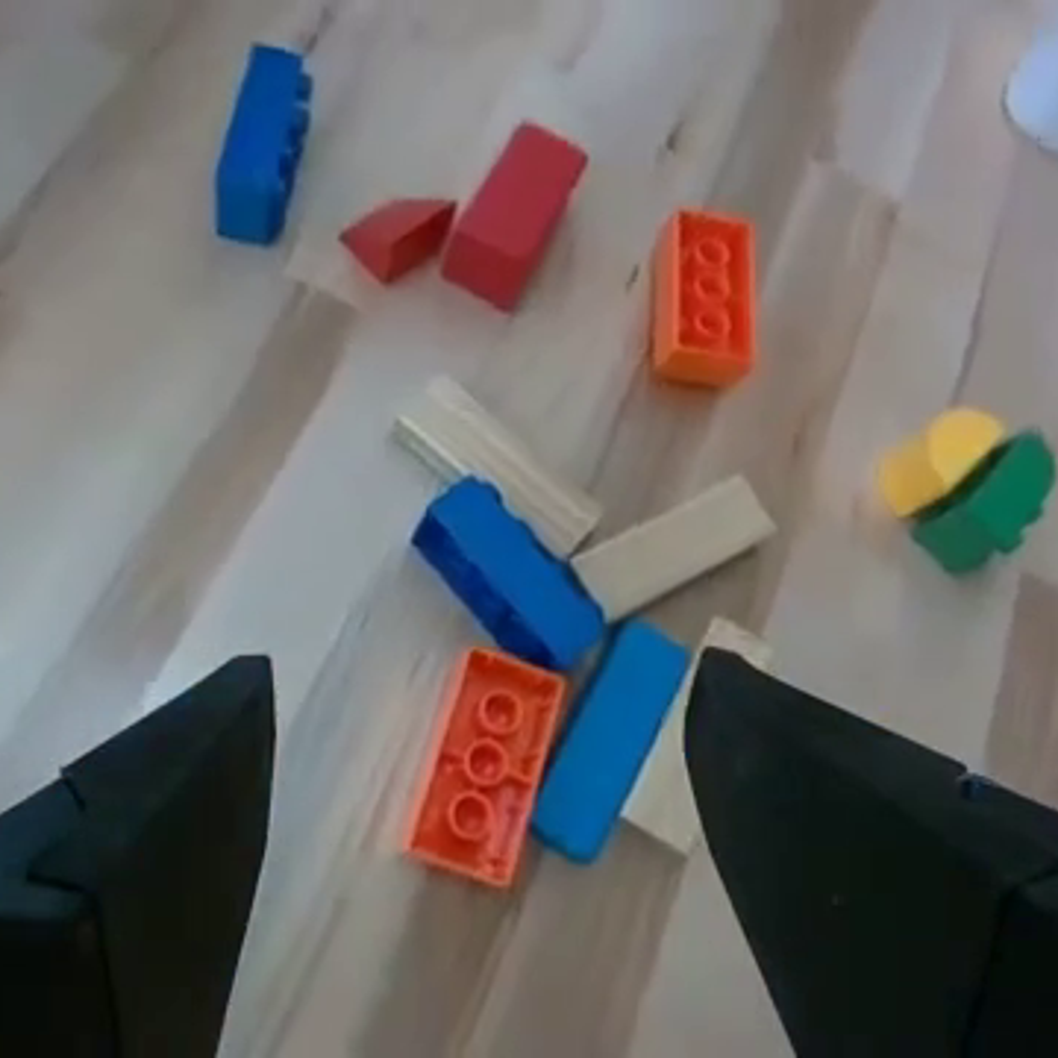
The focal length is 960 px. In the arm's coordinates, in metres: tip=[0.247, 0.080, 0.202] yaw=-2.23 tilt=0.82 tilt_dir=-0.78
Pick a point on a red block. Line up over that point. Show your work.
Red block: pixel (512, 216)
Going straight down, the gripper lands at: (340, 892)
Error right in the image ≈ 0.053 m
Error up in the image ≈ 0.225 m
Image right, in the arm's axes = (cos(yaw), sin(yaw)) = (cos(-2.23), sin(-2.23)) = (-0.612, -0.790)
Image up, in the arm's axes = (-sin(yaw), cos(yaw)) = (0.790, -0.612)
Move = error right × image right + error up × image up = 0.053 × (-0.612, -0.790) + 0.225 × (0.790, -0.612) = (0.145, -0.180) m
Goal = tip + move = (0.247, 0.080) + (0.145, -0.180) = (0.392, -0.100) m
Length of the move = √(0.145² + (-0.180)²) = 0.231 m
Lined up before moving (within 0.02 m)? 0.231 ≥ 0.02, so no
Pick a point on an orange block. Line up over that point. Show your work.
Orange block: pixel (501, 721)
Going straight down, the gripper lands at: (340, 892)
Error right in the image ≈ 0.047 m
Error up in the image ≈ 0.049 m
Image right, in the arm's axes = (cos(yaw), sin(yaw)) = (cos(-2.23), sin(-2.23)) = (-0.612, -0.790)
Image up, in the arm's axes = (-sin(yaw), cos(yaw)) = (0.790, -0.612)
Move = error right × image right + error up × image up = 0.047 × (-0.612, -0.790) + 0.049 × (0.790, -0.612) = (0.010, -0.067) m
Goal = tip + move = (0.247, 0.080) + (0.010, -0.067) = (0.257, 0.013) m
Length of the move = √(0.010² + (-0.067)²) = 0.068 m
Lined up before moving (within 0.02 m)? 0.068 ≥ 0.02, so no
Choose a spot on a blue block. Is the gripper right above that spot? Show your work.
Blue block: pixel (598, 759)
Going straight down, the gripper lands at: (340, 892)
Error right in the image ≈ 0.077 m
Error up in the image ≈ 0.038 m
Image right, in the arm's axes = (cos(yaw), sin(yaw)) = (cos(-2.23), sin(-2.23)) = (-0.612, -0.790)
Image up, in the arm's axes = (-sin(yaw), cos(yaw)) = (0.790, -0.612)
Move = error right × image right + error up × image up = 0.077 × (-0.612, -0.790) + 0.038 × (0.790, -0.612) = (-0.017, -0.084) m
Goal = tip + move = (0.247, 0.080) + (-0.017, -0.084) = (0.230, -0.004) m
Length of the move = √((-0.017)² + (-0.084)²) = 0.086 m
Lined up (within 0.02 m)? 0.086 ≥ 0.02, so no
